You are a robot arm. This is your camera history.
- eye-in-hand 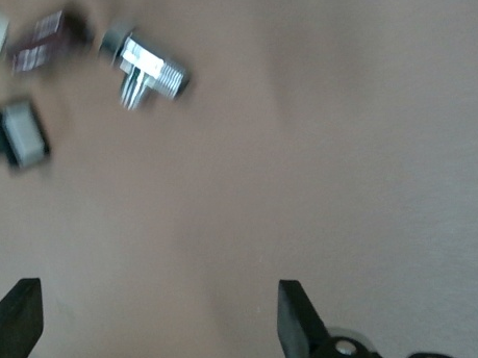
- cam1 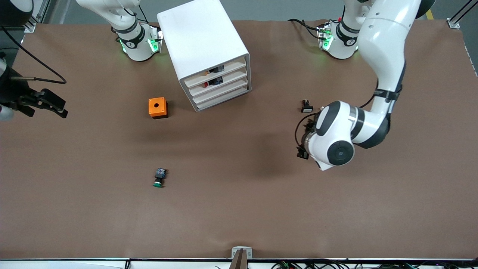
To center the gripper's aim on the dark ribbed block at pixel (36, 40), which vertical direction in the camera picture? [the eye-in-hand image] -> Up
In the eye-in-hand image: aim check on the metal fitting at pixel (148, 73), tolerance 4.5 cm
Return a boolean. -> False
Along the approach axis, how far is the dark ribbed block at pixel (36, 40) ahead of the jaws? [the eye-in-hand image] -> 11.4 cm
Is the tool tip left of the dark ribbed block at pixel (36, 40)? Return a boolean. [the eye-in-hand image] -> False
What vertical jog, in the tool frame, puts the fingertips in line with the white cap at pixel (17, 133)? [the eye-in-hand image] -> Up 6.2 cm
